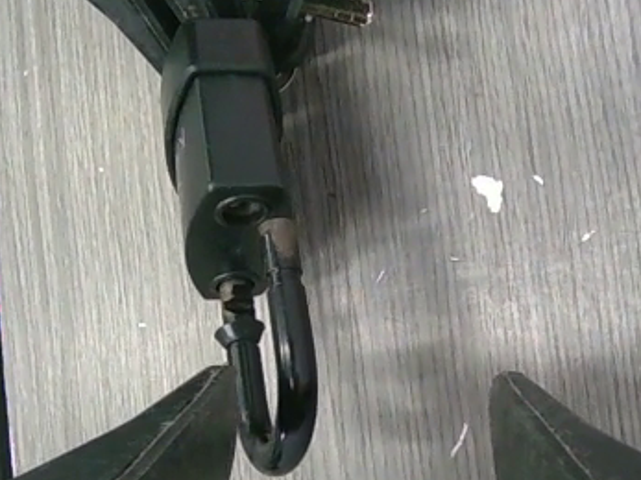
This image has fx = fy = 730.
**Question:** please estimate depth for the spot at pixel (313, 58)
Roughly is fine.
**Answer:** 21 cm.

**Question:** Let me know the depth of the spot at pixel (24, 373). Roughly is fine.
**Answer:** 27 cm.

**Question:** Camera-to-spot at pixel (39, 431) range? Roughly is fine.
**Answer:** 26 cm.

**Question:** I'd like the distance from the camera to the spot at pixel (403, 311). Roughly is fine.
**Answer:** 19 cm.

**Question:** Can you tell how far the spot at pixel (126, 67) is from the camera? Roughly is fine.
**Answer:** 25 cm.

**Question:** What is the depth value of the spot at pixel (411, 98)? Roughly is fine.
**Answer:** 20 cm.

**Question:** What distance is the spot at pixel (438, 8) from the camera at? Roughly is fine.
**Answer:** 19 cm.

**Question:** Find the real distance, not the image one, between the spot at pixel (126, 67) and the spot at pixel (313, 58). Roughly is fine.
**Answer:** 7 cm.

